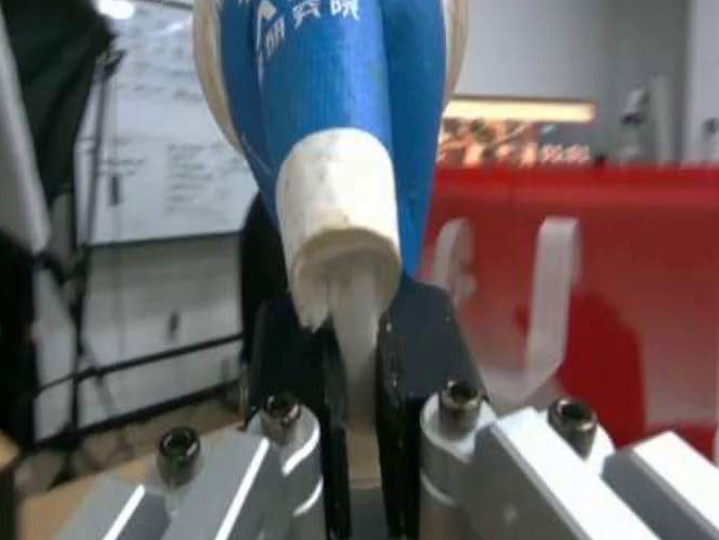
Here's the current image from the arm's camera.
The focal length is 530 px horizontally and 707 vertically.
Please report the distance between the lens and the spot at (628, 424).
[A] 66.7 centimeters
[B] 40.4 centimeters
B
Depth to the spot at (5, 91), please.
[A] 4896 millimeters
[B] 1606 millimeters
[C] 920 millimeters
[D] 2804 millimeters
C
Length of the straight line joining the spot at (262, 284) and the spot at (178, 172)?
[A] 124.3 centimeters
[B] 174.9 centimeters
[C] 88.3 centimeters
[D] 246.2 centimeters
C
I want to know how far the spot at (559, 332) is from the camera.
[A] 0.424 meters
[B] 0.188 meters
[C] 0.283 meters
A
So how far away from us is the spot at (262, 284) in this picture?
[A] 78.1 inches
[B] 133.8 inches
A
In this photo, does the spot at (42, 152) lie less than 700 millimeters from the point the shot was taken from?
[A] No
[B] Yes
A
